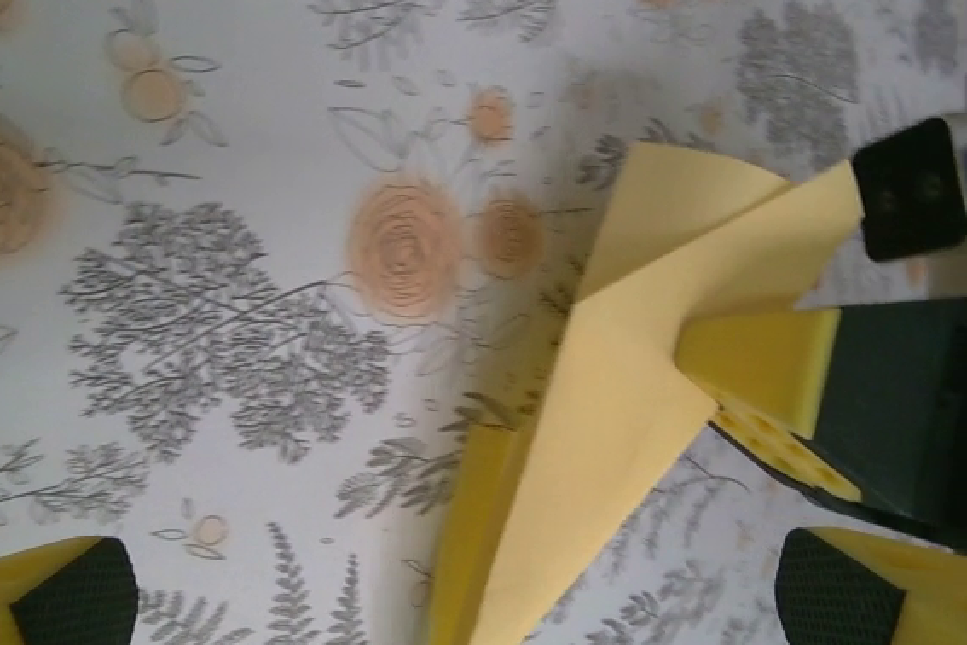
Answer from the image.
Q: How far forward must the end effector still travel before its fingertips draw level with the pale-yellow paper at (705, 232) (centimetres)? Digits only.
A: 11.6
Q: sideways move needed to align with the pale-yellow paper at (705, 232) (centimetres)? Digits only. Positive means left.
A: -7.5
